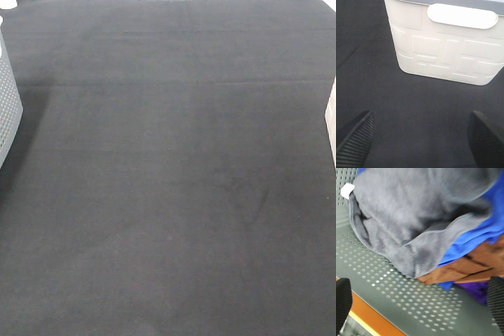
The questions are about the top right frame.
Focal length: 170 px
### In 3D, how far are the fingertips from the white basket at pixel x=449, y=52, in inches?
Approximately 8.0 inches.

